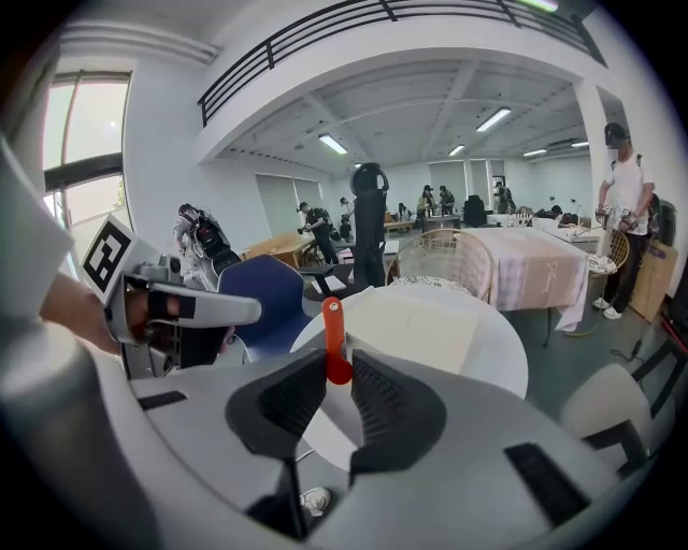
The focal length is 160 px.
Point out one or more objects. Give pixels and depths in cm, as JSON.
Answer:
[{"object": "open box", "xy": [421, 328], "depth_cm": 23.9}, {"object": "red utility knife", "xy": [334, 343], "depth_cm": 10.2}]

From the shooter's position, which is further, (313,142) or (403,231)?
(403,231)

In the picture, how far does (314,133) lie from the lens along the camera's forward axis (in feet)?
8.219

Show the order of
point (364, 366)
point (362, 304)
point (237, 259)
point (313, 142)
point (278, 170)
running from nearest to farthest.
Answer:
point (364, 366) → point (362, 304) → point (237, 259) → point (313, 142) → point (278, 170)

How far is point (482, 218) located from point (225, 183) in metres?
5.962

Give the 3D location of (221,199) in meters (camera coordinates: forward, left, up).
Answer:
(2.316, 2.096, 1.261)

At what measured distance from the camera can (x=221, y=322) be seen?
119 millimetres

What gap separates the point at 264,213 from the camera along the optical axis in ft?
10.643

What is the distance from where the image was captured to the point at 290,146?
2.944 metres

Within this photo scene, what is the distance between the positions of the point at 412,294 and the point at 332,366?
41.2 cm

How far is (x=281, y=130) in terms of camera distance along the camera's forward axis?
2220 millimetres

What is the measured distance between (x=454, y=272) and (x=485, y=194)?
5.266m

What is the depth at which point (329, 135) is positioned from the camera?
2272mm

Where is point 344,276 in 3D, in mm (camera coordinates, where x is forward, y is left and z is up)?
(1236, -19, -41)

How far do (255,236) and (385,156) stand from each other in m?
4.509

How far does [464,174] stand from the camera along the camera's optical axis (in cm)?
397.1

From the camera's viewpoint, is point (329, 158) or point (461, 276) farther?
point (329, 158)

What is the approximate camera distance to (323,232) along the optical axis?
315.6cm
